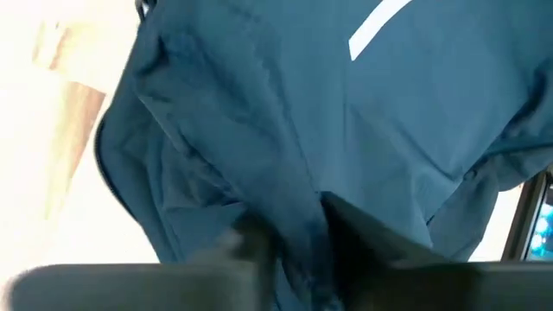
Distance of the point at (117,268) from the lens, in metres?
~0.035 metres

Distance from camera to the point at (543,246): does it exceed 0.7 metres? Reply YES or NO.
NO

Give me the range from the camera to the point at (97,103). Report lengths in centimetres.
~17.6 centimetres

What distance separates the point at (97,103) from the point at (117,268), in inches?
~6.9 inches

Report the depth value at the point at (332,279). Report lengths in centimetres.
~8.3 centimetres

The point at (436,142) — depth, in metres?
~0.211 metres

